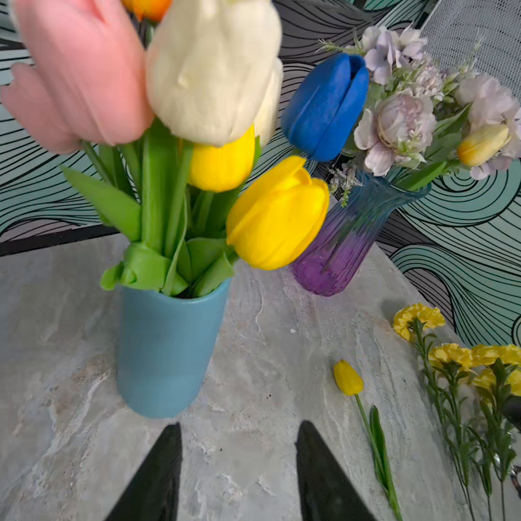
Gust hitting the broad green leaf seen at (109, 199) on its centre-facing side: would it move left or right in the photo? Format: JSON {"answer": "left"}
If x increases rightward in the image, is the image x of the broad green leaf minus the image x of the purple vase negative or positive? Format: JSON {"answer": "negative"}
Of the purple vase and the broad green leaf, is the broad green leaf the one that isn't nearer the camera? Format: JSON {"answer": "no"}
